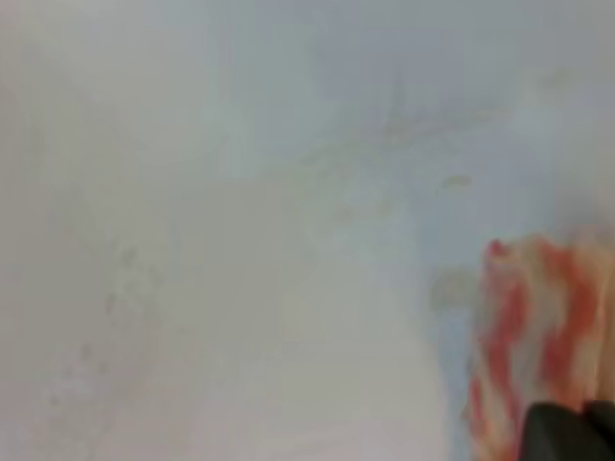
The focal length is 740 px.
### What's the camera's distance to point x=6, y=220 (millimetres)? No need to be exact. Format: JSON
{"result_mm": 263}

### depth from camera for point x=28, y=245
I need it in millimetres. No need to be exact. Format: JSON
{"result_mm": 257}

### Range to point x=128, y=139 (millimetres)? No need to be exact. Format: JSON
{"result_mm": 247}

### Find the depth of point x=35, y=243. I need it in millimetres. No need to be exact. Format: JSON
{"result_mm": 255}

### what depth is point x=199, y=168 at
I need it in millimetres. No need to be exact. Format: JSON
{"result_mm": 234}

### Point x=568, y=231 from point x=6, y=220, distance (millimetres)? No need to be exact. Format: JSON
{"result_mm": 187}

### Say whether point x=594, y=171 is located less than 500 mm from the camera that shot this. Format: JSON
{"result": true}

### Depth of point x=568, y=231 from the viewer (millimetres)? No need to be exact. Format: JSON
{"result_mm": 194}

